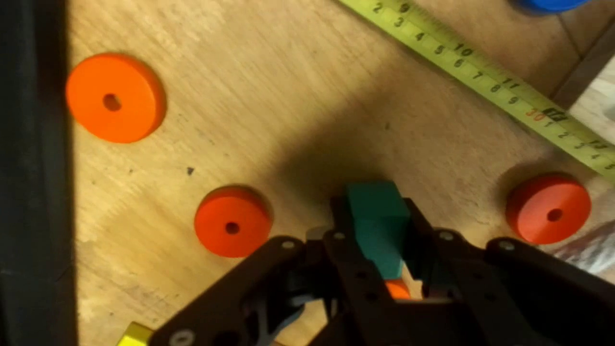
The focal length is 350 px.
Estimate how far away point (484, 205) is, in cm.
17.8
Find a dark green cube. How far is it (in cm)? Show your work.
Location: (382, 236)
Opposite edges: (373, 182), (393, 279)
Span in pixels = √((393 − 373)² + (279 − 182)²) = 99 px
Actual span ≈ 4.4 cm
Depth = focal length × actual span ÷ span in pixels = 350 × 4.4 ÷ 99 = 15.6 cm
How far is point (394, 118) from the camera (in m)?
0.158
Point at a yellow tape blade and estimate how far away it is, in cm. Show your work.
Location: (456, 60)
Opposite edges: (476, 92), (494, 65)
Span in pixels = √((494 − 476)² + (92 − 65)²) = 32 px
Actual span ≈ 1.3 cm
Depth = focal length × actual span ÷ span in pixels = 350 × 1.3 ÷ 32 = 14.2 cm
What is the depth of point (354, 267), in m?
0.102
